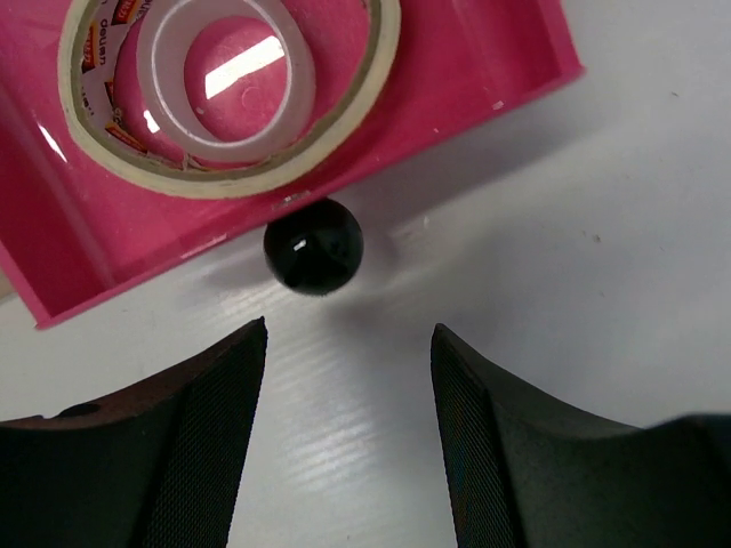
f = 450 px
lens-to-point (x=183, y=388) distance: 88 millimeters.
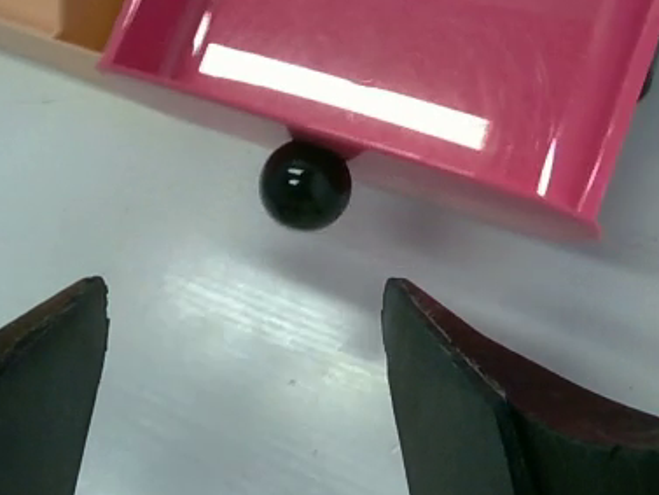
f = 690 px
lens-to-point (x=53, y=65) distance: 407 millimeters.
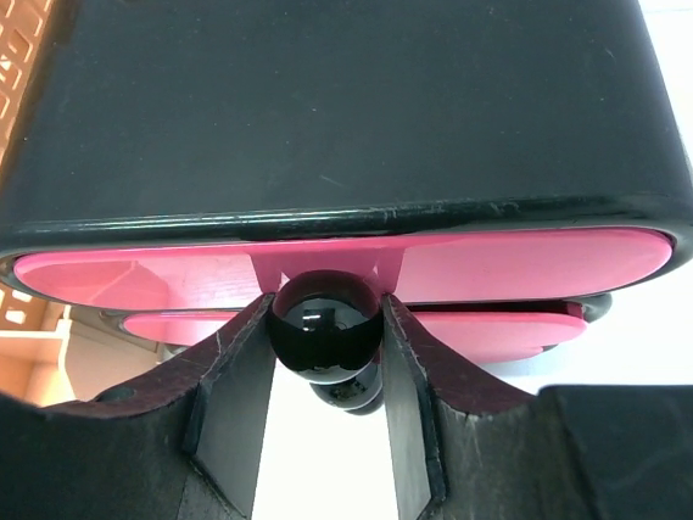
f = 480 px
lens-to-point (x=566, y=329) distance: 169 millimeters.
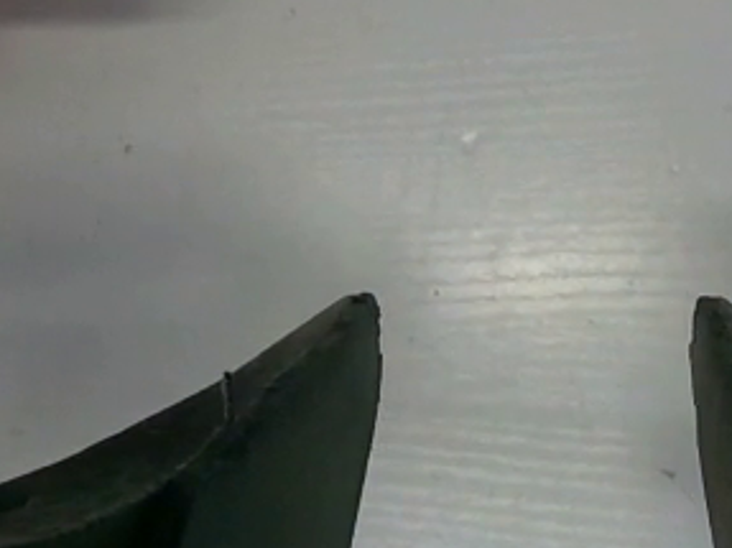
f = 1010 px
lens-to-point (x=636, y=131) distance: 246 millimeters.
